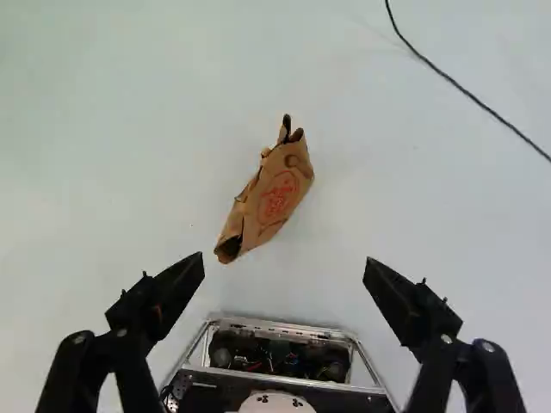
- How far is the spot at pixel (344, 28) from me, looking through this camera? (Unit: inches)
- Looks like 32.4 inches.
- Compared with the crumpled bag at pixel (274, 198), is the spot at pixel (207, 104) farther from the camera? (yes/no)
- yes
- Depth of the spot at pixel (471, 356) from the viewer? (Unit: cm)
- I'd say 10.0 centimetres.
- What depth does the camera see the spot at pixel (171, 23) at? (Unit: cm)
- About 81.8 centimetres from the camera.
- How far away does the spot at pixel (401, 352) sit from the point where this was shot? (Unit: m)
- 0.799 metres from the camera.
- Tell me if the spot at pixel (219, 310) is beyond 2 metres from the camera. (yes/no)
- no
